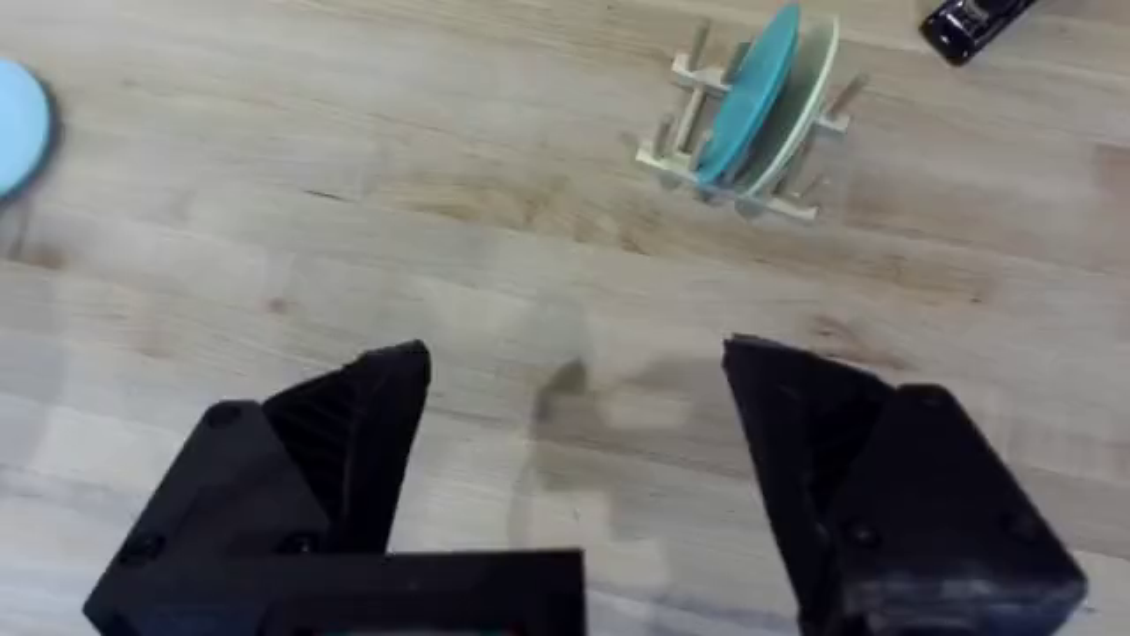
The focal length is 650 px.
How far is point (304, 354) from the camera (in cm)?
44.7
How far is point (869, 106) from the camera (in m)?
0.456
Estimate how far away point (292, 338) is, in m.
0.448
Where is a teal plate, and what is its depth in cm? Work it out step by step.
Location: (25, 112)
Endpoints: (25, 69), (25, 181)
Apparent size = 181 - 69 = 112 px
Real size ~ 8.5 cm
Depth = focal length * real size / apparent size = 650 * 8.5 / 112 = 49.3 cm
